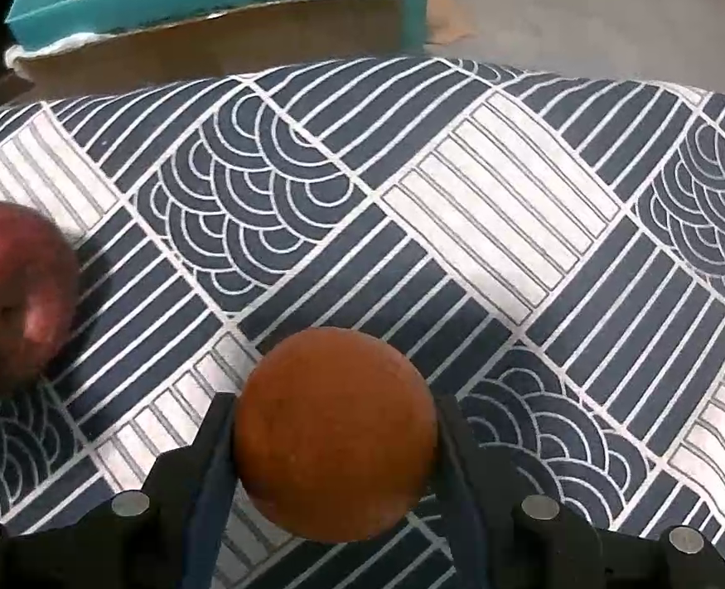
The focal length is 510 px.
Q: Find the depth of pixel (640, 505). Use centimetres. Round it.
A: I'd say 15 centimetres.
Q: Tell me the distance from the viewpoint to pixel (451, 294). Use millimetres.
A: Roughly 185 millimetres.
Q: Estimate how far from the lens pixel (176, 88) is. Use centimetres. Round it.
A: Pixel (176, 88) sits about 20 centimetres away.
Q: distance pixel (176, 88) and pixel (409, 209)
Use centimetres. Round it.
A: I'd say 11 centimetres.
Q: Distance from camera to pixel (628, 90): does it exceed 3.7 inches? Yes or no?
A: yes
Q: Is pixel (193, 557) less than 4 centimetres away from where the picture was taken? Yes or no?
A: no
